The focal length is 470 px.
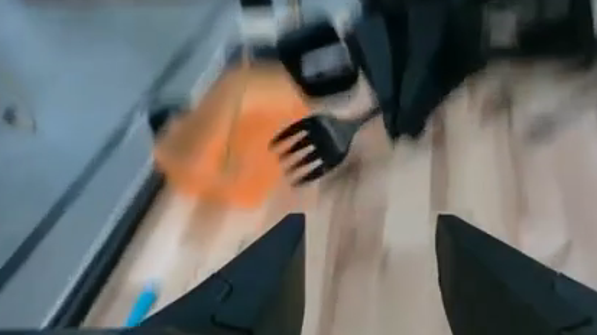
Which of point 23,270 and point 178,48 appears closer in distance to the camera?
point 23,270

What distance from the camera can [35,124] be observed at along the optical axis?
92.25 inches

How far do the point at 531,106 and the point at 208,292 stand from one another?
0.605 meters

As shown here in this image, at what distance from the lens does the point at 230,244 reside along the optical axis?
501mm

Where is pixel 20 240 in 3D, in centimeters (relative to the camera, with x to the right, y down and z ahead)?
(-101.0, 26.5, 177.7)

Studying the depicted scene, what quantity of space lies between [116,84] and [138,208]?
7.107 feet

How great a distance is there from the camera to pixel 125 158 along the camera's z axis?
204.3 cm

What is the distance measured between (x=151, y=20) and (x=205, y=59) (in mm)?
740

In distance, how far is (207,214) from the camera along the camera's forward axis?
0.539 m

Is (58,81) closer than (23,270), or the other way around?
(23,270)

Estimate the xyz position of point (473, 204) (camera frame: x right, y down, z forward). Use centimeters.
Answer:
(18.5, 3.9, 48.3)

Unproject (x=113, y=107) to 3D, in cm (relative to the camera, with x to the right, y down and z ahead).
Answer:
(-90.5, -29.7, 235.0)

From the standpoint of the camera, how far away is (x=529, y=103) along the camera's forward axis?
0.581 meters

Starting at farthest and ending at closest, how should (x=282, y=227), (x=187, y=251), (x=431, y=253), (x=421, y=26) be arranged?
1. (x=187, y=251)
2. (x=431, y=253)
3. (x=421, y=26)
4. (x=282, y=227)

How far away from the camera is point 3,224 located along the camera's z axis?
1.858 meters

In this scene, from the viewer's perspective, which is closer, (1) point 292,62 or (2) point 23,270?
(1) point 292,62

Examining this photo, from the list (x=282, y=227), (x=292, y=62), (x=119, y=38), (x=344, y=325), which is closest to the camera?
(x=282, y=227)

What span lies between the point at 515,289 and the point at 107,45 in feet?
10.220

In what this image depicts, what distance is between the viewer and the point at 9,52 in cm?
297.3

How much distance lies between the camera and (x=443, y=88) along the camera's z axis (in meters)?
0.254

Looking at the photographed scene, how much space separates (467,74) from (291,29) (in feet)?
0.383

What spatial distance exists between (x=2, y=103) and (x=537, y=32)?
9.384 feet

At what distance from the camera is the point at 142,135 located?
7.017 feet
